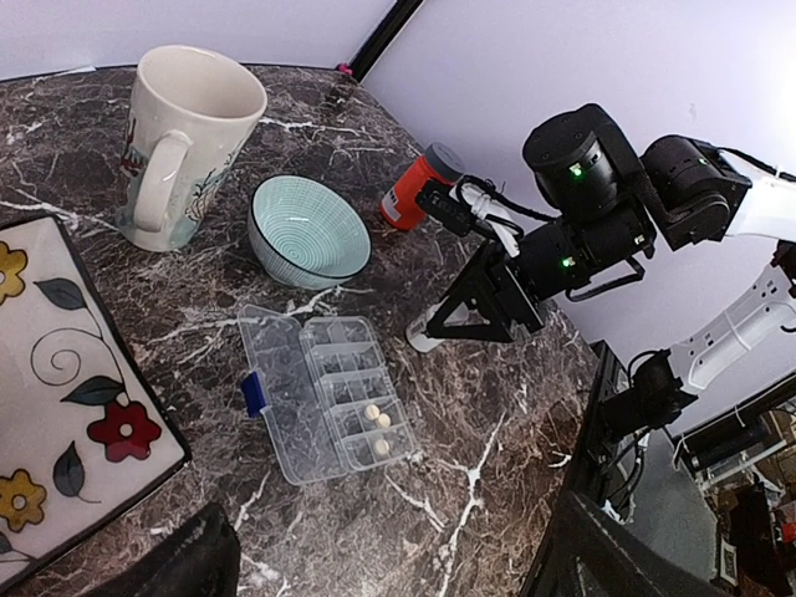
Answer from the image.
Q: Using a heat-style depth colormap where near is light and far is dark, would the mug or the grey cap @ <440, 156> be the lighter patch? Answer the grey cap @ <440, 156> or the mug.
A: the mug
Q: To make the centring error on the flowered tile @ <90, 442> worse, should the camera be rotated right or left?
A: right
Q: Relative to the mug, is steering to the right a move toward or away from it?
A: away from
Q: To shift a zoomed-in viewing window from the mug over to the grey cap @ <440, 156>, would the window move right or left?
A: right
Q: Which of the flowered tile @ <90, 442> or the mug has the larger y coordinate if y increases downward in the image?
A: the flowered tile
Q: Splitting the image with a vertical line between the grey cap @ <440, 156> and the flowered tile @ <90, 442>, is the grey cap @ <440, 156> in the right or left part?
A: right
